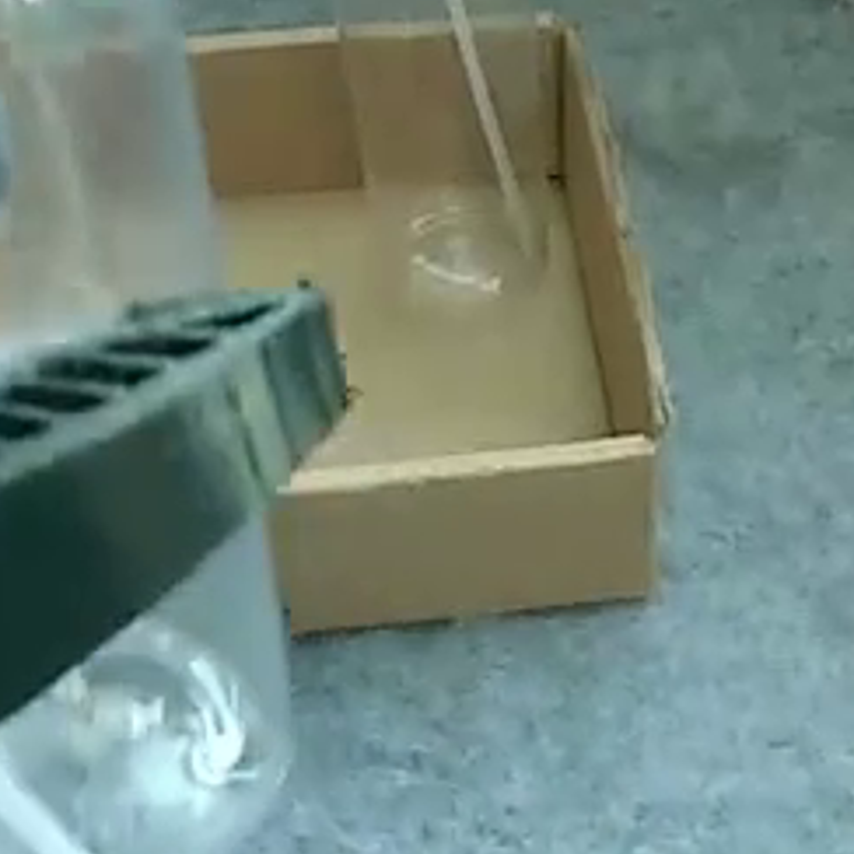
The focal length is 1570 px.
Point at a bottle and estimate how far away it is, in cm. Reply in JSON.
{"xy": [442, 43], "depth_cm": 32.2}
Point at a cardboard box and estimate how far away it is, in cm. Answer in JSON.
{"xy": [481, 484], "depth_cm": 27.5}
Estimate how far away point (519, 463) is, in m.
0.274
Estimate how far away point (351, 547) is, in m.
0.284
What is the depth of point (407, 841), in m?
0.275
